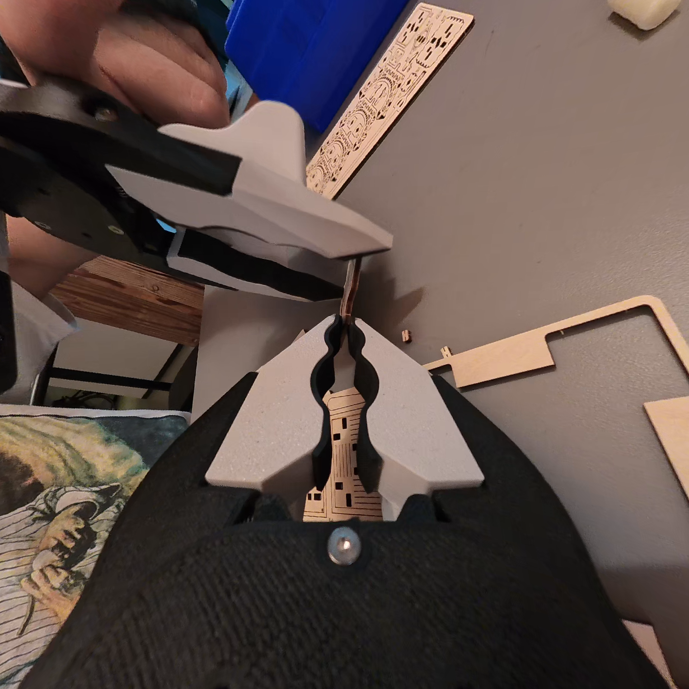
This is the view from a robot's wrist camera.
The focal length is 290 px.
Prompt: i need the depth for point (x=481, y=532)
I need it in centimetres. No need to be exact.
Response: approx. 6 centimetres

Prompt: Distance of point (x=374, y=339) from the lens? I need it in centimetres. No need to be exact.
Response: approx. 11 centimetres

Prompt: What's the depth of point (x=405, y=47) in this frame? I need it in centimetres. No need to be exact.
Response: approx. 22 centimetres

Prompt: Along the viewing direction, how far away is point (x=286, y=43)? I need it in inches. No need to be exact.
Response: approx. 9 inches

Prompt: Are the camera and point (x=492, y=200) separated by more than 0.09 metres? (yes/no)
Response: yes

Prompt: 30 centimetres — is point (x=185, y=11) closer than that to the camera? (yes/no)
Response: yes

